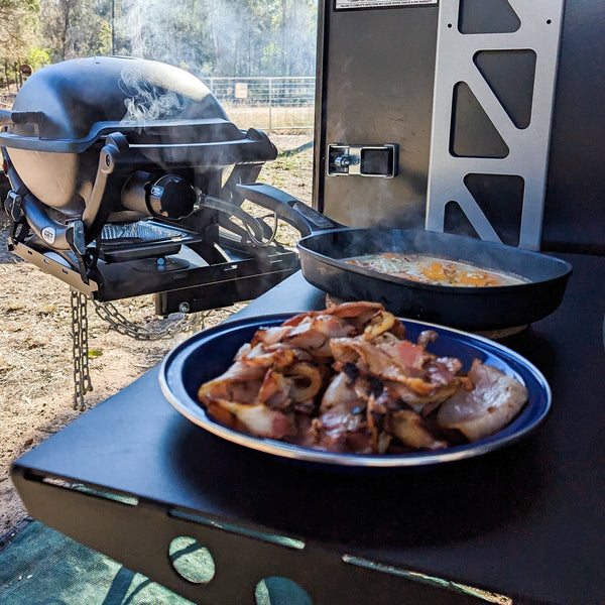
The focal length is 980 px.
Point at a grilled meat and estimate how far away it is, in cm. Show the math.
Position in the image: (356, 387)
Endpoints: (205, 384), (525, 399)
Span in the image = sqrt((525 - 205)**2 + (399 - 384)**2) = 320 px
Real span ~ 20.2 cm
Distance from the camera = focal length * real span / span in the image = 980 * 20.2 / 320 = 61.9 cm
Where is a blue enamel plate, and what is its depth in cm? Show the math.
Position in the image: (450, 342)
Endpoints: (159, 378), (550, 402)
Span in the image = sqrt((550 - 159)**2 + (402 - 378)**2) = 392 px
Real span ~ 26.5 cm
Distance from the camera = focal length * real span / span in the image = 980 * 26.5 / 392 = 66.2 cm
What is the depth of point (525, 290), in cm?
76.8
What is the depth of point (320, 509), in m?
0.589
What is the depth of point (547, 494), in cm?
60.7
